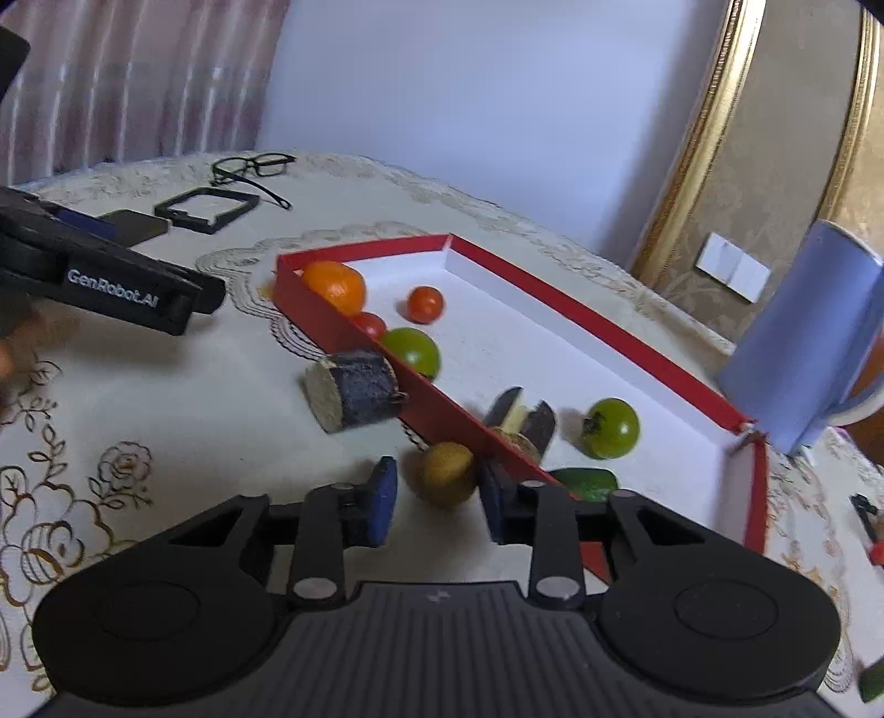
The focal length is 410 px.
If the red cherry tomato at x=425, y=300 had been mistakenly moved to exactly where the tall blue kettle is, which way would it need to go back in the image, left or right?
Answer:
left
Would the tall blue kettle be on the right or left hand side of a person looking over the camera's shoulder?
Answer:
right
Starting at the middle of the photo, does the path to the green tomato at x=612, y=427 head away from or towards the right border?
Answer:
towards
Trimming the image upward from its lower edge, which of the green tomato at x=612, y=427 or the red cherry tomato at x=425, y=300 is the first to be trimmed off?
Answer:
the green tomato
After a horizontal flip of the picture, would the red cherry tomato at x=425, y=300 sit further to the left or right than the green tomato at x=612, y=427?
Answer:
right
